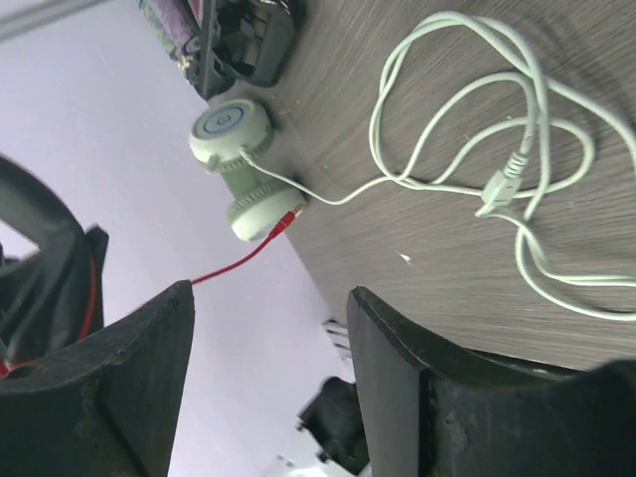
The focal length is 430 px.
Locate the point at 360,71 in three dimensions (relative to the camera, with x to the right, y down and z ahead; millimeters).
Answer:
(31, -126, 330)

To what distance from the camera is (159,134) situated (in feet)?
2.49

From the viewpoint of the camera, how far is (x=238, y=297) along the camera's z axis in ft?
2.52

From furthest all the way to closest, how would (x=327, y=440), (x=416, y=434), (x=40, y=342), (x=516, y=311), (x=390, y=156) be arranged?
(x=327, y=440), (x=390, y=156), (x=516, y=311), (x=40, y=342), (x=416, y=434)

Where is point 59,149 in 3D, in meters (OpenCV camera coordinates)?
(-0.444, -0.153, 0.698)

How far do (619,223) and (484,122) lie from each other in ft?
0.28

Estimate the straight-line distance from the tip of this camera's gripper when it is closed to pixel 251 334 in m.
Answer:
0.65

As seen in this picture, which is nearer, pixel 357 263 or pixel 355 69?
pixel 355 69

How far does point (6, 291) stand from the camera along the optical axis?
0.805 feet

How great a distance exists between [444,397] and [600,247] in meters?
0.22

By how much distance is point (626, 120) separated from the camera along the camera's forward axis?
0.20 m

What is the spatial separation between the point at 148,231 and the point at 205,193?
12.2 cm

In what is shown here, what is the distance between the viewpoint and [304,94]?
1.368 ft

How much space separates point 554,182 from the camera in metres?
0.24

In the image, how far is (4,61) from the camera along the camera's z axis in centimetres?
68.6

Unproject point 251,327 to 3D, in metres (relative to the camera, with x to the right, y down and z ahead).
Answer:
(-0.121, 0.161, 0.770)

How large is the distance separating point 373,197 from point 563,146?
20.0 cm

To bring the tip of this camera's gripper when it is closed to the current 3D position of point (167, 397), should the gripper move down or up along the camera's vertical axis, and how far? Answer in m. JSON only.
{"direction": "down", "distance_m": 0.022}

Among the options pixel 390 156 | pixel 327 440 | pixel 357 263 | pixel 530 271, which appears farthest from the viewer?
pixel 357 263

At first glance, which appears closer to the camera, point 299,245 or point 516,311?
point 516,311

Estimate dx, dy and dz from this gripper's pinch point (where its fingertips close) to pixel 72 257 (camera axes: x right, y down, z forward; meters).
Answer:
(-0.122, -0.009, 0.082)

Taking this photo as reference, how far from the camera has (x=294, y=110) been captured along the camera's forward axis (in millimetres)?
455

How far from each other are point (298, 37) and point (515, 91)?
208 mm

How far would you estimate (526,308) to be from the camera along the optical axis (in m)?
0.32

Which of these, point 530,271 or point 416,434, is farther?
point 530,271

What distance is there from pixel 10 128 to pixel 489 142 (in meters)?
0.76

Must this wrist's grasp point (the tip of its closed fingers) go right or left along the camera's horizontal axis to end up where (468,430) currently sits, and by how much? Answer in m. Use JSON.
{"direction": "right", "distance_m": 0.037}
